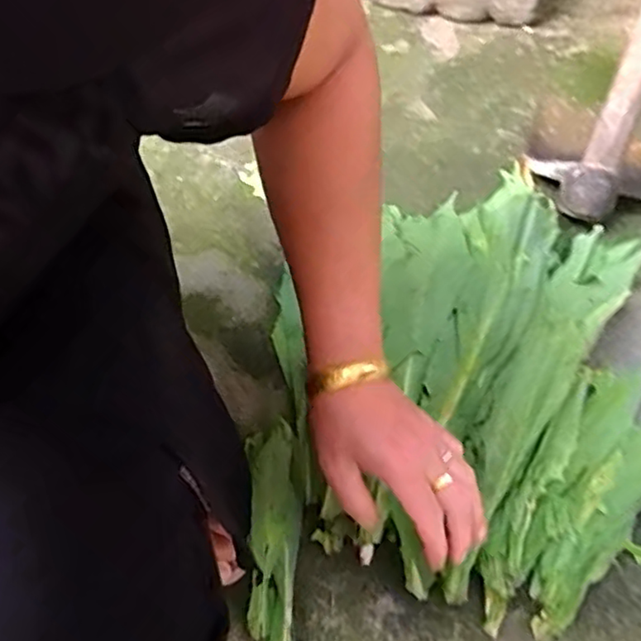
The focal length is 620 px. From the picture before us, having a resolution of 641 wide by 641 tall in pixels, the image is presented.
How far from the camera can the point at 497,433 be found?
0.530 metres

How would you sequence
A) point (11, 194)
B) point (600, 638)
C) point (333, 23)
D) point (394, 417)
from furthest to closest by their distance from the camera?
point (600, 638), point (394, 417), point (333, 23), point (11, 194)

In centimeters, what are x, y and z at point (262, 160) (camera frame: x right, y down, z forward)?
(-4.0, -10.8, 43.1)

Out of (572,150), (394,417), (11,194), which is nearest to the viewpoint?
(11,194)

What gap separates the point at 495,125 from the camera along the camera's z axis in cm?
91.1

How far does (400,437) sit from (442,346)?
18.4 cm

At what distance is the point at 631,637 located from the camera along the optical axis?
519mm

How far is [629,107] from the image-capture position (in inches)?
27.48

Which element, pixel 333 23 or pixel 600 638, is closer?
pixel 333 23

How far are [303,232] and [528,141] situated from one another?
0.557 metres

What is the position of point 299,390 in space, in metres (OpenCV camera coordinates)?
(-0.022, 0.074, 0.636)

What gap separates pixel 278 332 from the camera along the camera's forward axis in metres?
0.687

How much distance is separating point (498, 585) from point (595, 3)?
99.9cm

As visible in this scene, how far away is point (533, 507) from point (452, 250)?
0.876 ft

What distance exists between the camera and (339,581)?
1.771ft

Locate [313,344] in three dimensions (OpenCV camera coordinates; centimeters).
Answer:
(-0.5, 1.8, 44.0)

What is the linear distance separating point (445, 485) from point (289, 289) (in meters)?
0.351

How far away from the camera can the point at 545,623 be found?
0.512m

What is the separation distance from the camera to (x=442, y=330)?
0.599 meters

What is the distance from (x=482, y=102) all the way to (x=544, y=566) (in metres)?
0.682

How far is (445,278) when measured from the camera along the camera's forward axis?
632 millimetres

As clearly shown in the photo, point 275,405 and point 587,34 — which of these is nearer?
point 275,405

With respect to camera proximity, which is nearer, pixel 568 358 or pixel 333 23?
pixel 333 23
